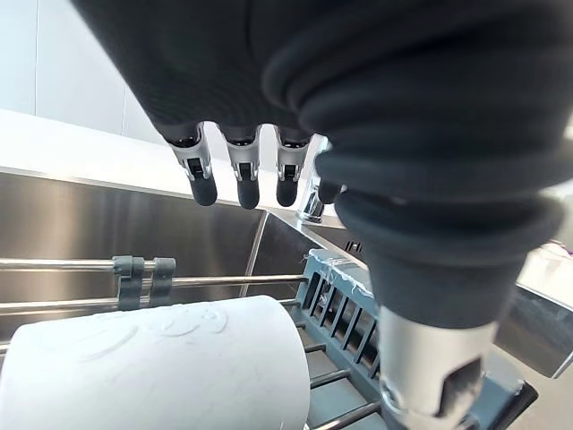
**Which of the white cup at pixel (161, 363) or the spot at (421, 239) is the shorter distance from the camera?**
I'd say the spot at (421, 239).

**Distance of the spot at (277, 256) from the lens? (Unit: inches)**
I'd say 18 in.

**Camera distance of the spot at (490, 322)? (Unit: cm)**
About 7 cm.

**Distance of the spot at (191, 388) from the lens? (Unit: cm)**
That's 9 cm.

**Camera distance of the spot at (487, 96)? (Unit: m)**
0.04 m from the camera.

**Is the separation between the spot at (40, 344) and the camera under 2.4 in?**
no

